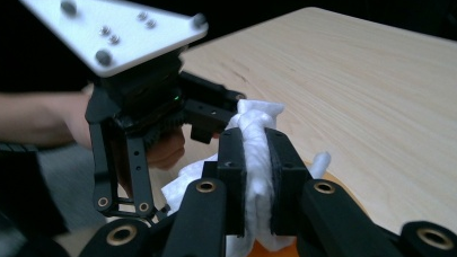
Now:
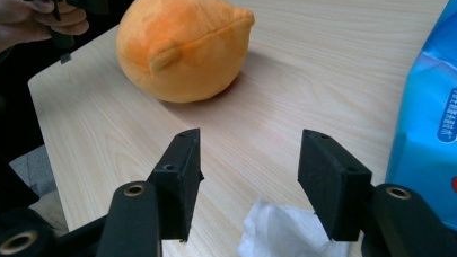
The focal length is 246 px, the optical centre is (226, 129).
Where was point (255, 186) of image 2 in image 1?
out of view
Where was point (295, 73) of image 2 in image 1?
[408, 201]
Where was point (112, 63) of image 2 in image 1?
hidden
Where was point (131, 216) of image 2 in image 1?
on the gripper
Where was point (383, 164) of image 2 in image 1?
out of view
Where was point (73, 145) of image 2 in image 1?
hidden
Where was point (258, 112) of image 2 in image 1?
hidden
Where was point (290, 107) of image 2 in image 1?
hidden
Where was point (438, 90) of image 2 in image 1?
out of view
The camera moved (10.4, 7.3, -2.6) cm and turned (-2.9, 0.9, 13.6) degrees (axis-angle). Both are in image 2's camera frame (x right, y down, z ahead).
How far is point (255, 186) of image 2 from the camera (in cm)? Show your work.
Match in image 1: out of view, so can't triangulate
Depth by eye ≈ 18.5 cm
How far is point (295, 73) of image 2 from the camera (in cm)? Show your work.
Match in image 1: (408, 201)
Lens distortion: small
Corrected for the turn = (408, 201) rotated by (2.9, -0.9, -13.6) degrees = (411, 144)
Disparity in x = 411 - 295 = 116 px
Pixels from centre = 411 - 226 = 185 px
Depth = (focal length · move right - pixels from centre · move ahead) / disparity = (246 · 10.4 - 185 · (-2.6)) / 116 = (2558.4 - (-481)) / 116 = 3039.4 / 116 = 26.2 cm
